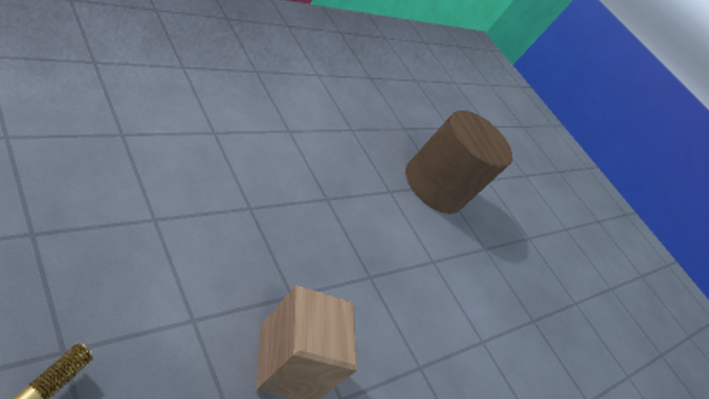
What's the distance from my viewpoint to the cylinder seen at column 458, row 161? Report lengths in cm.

around 32 centimetres

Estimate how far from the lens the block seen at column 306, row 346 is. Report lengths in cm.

around 19 centimetres

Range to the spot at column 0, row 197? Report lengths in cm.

around 20 centimetres

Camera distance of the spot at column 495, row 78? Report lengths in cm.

around 52 centimetres

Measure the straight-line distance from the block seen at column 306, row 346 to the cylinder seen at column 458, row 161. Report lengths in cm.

around 17 centimetres

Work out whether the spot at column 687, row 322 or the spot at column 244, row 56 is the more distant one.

the spot at column 687, row 322

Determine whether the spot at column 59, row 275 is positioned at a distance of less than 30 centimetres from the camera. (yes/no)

yes

